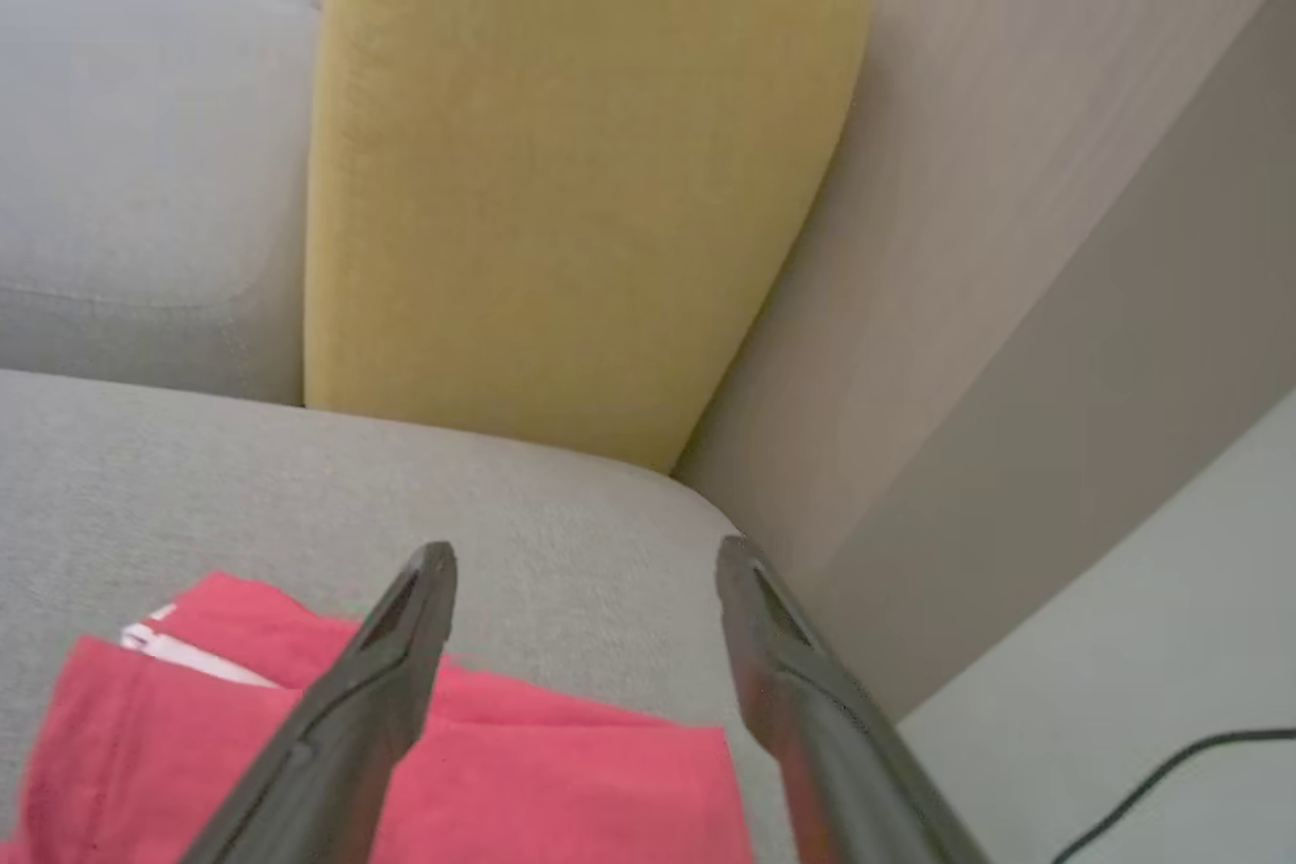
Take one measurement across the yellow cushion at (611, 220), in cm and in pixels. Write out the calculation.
Physical size ≈ 29.8 cm
Opposite edges: (309, 210), (798, 227)
Size in the image = √((798 − 309)² + (227 − 210)²) = 489 px
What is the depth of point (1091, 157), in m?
0.278
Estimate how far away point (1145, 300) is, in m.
0.290
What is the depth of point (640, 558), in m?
0.356
